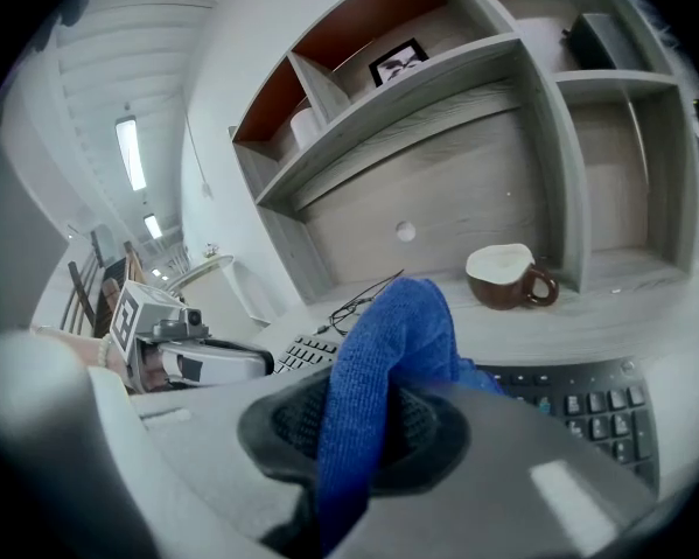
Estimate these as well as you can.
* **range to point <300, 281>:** 532 millimetres
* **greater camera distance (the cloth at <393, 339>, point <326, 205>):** point <326, 205>
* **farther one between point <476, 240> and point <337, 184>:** point <337, 184>
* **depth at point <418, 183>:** 322 millimetres
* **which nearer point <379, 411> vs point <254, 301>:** point <379, 411>
